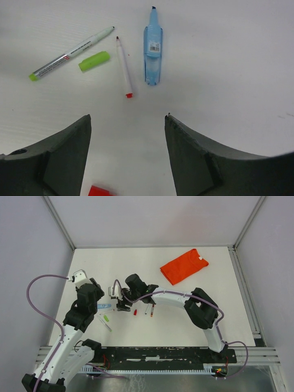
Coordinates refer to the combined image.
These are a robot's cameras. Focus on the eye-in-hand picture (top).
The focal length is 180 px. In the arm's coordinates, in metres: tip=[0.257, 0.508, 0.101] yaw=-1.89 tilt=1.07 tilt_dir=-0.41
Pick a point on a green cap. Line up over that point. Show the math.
Green cap: pixel (93, 61)
Spot straight below the gripper: (117, 122)
Offset right in the picture ~ -0.033 m
Offset up in the picture ~ 0.079 m
Picture right, in the arm's axes = (cos(yaw), sin(yaw)) = (cos(-1.89), sin(-1.89)) = (-0.314, -0.949)
Picture up, in the arm's axes = (-sin(yaw), cos(yaw)) = (0.949, -0.314)
Move = offset right * picture right + offset up * picture up = -0.033 * (-0.314, -0.949) + 0.079 * (0.949, -0.314) = (0.085, 0.007) m
New position = tip + move = (0.257, 0.508) + (0.085, 0.007) = (0.342, 0.515) m
Distance to move = sqrt(0.085**2 + 0.007**2) = 0.085 m
Lined up before moving (within 0.02 m)? 0.085 >= 0.02, so no
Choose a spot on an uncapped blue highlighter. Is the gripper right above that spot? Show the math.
Uncapped blue highlighter: pixel (153, 53)
Spot straight below the gripper: (117, 122)
Offset right in the picture ~ 0.046 m
Offset up in the picture ~ 0.093 m
Picture right, in the arm's axes = (cos(yaw), sin(yaw)) = (cos(-1.89), sin(-1.89)) = (-0.314, -0.949)
Picture up, in the arm's axes = (-sin(yaw), cos(yaw)) = (0.949, -0.314)
Move = offset right * picture right + offset up * picture up = 0.046 * (-0.314, -0.949) + 0.093 * (0.949, -0.314) = (0.074, -0.073) m
New position = tip + move = (0.257, 0.508) + (0.074, -0.073) = (0.331, 0.435) m
Distance to move = sqrt(0.074**2 + (-0.073)**2) = 0.104 m
Lined up (within 0.02 m)? 0.104 >= 0.02, so no
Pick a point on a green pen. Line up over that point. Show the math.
Green pen: pixel (71, 53)
Spot straight below the gripper: (117, 122)
Offset right in the picture ~ -0.063 m
Offset up in the picture ~ 0.089 m
Picture right, in the arm's axes = (cos(yaw), sin(yaw)) = (cos(-1.89), sin(-1.89)) = (-0.314, -0.949)
Picture up, in the arm's axes = (-sin(yaw), cos(yaw)) = (0.949, -0.314)
Move = offset right * picture right + offset up * picture up = -0.063 * (-0.314, -0.949) + 0.089 * (0.949, -0.314) = (0.104, 0.032) m
New position = tip + move = (0.257, 0.508) + (0.104, 0.032) = (0.361, 0.540) m
Distance to move = sqrt(0.104**2 + 0.032**2) = 0.109 m
Lined up before moving (within 0.02 m)? 0.109 >= 0.02, so no
